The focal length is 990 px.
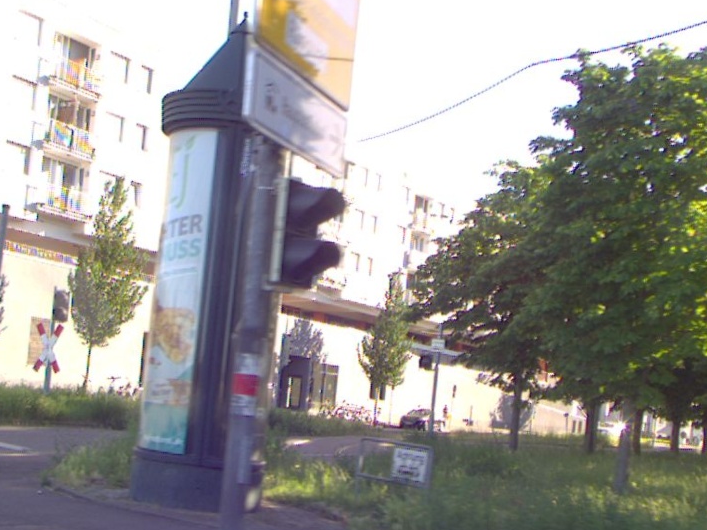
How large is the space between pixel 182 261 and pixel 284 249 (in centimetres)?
380

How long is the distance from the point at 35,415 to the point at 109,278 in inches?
683

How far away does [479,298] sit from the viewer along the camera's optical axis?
91.5ft

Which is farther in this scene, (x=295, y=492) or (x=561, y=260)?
(x=561, y=260)

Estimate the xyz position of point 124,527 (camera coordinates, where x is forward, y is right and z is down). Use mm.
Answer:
(9251, -2228, 2446)

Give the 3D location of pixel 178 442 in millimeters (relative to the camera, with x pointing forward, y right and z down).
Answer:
(10446, -1901, 1834)

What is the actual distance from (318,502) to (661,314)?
23.5 ft

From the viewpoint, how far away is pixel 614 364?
1817 centimetres

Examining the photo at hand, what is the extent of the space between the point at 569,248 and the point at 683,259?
3.28m

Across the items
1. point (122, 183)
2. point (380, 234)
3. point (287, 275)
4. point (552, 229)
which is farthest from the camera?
point (380, 234)

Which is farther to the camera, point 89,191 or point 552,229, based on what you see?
point 89,191

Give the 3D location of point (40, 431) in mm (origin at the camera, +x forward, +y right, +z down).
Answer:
(22037, -7218, 3647)

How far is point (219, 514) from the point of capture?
33.9ft

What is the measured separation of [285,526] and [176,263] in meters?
3.03

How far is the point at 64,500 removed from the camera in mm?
10677

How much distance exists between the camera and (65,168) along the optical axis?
157 feet

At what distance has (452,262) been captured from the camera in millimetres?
28765

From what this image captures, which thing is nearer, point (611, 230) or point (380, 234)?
point (611, 230)

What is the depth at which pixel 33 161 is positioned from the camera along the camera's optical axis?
4511 cm

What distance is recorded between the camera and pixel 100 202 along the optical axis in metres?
41.9

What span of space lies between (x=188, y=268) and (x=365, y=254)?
58358 mm

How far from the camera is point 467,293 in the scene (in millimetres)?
28958

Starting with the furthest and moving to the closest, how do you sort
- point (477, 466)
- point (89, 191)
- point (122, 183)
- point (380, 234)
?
1. point (380, 234)
2. point (89, 191)
3. point (122, 183)
4. point (477, 466)
